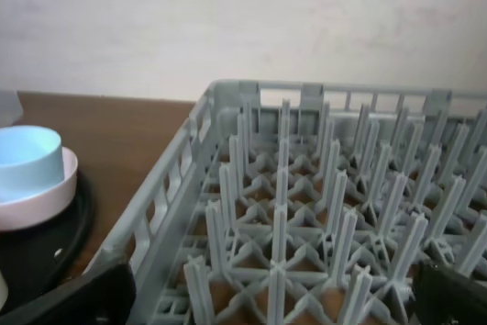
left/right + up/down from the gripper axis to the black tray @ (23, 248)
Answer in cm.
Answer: left 26.0cm; down 13.3cm
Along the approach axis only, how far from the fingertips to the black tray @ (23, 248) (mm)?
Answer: 167mm
